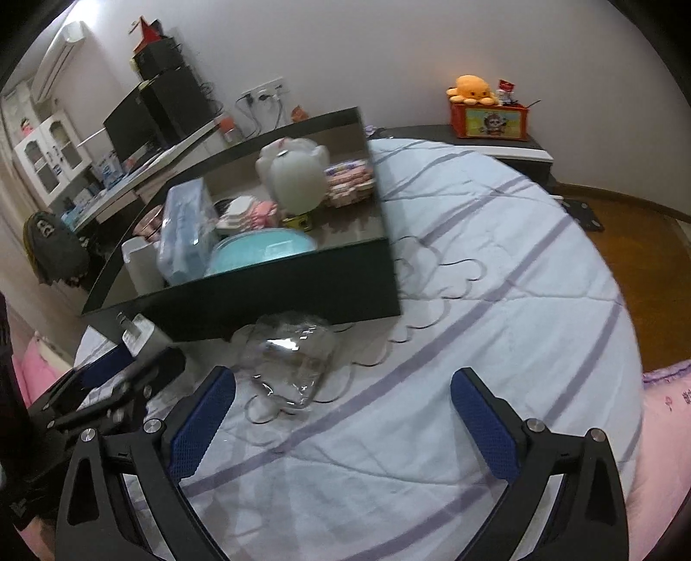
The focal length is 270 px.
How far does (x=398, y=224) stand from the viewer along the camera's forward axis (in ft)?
0.609

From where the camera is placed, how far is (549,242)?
0.138m

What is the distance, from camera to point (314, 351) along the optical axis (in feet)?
0.428

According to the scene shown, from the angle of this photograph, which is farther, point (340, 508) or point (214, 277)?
point (214, 277)

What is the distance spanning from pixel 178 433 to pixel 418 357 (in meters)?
0.108

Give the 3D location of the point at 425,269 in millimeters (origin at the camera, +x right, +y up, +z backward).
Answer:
(51, 16, -156)

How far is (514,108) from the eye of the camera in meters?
0.697

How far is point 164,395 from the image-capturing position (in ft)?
0.495

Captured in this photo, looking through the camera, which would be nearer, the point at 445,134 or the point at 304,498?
the point at 304,498

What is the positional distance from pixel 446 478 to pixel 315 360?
8.5 centimetres

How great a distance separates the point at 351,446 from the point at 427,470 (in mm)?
36

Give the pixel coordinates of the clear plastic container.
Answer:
[290, 367]

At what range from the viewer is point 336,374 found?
0.132 m

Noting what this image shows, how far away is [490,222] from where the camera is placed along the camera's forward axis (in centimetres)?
16.2

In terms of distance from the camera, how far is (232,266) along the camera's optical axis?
0.151 m

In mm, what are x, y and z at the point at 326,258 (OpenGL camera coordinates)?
(-6, 16, -111)
